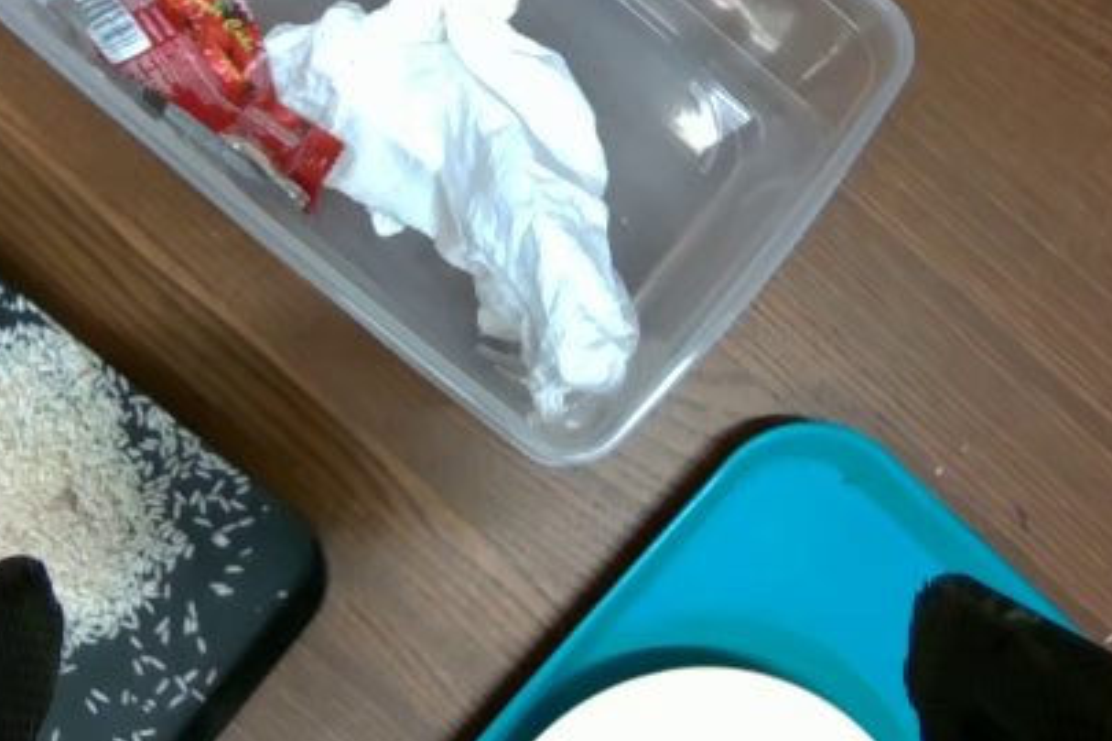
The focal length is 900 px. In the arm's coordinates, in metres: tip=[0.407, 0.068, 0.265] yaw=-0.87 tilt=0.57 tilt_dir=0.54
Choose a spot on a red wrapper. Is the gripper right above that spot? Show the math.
Red wrapper: pixel (166, 15)
Going straight down, the gripper lands at: (418, 449)
Offset right in the image: about -0.103 m
Offset up in the image: about 0.169 m
Image right, in the arm's axes = (cos(yaw), sin(yaw)) = (cos(-0.87), sin(-0.87)) = (0.645, -0.764)
Image up, in the arm's axes = (-sin(yaw), cos(yaw)) = (0.764, 0.645)
Move = offset right * image right + offset up * image up = -0.103 * (0.645, -0.764) + 0.169 * (0.764, 0.645) = (0.063, 0.188) m
New position = tip + move = (0.407, 0.068) + (0.063, 0.188) = (0.470, 0.256) m
Distance to move = sqrt(0.063^2 + 0.188^2) = 0.198 m
Lined up (within 0.02 m)? 0.198 >= 0.02, so no
